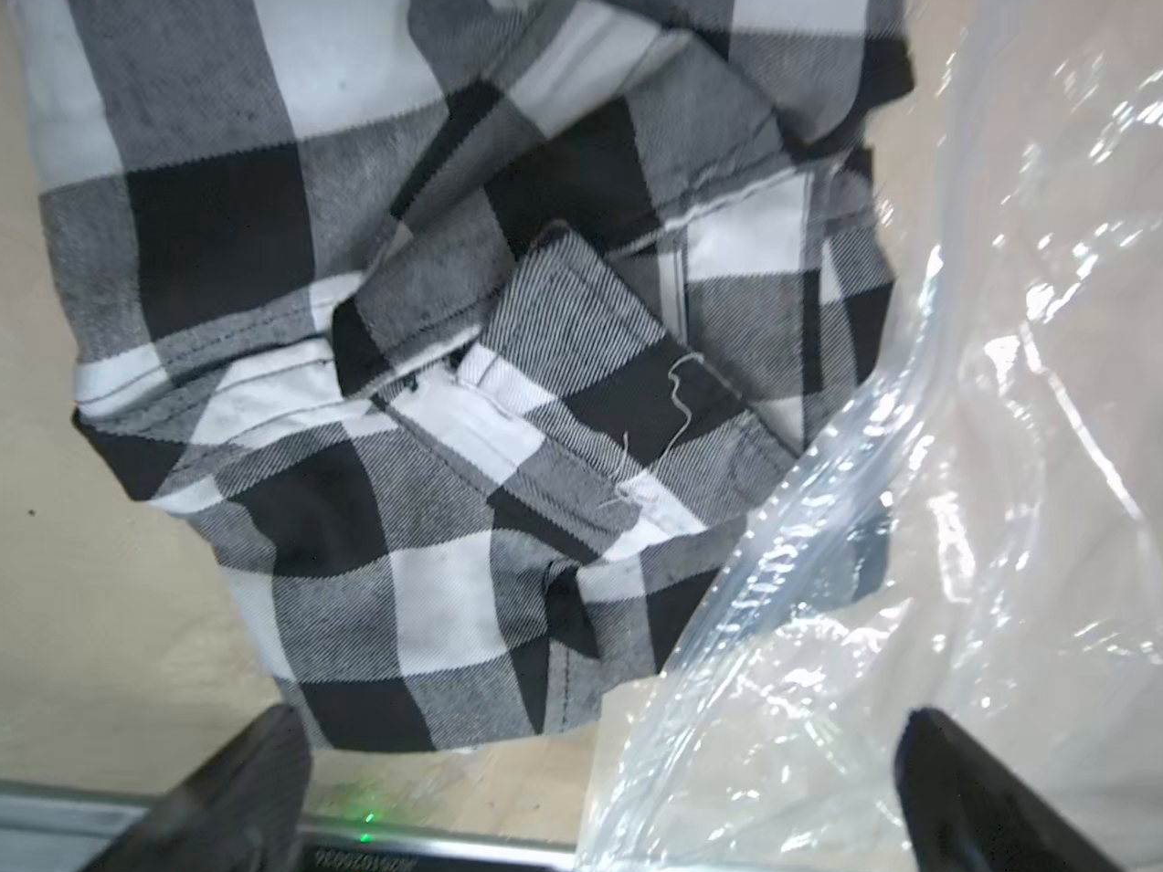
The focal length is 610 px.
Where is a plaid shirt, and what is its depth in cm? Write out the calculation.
Location: (447, 123)
Edges: (63, 304), (886, 304)
Size in the image = 886 - 63 = 823 px
Physical size ~ 22.3 cm
Depth = focal length * physical size / size in the image = 610 * 22.3 / 823 = 16.5 cm
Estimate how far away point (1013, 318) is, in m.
0.243
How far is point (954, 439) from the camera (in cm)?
25.8
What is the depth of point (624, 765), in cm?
28.5
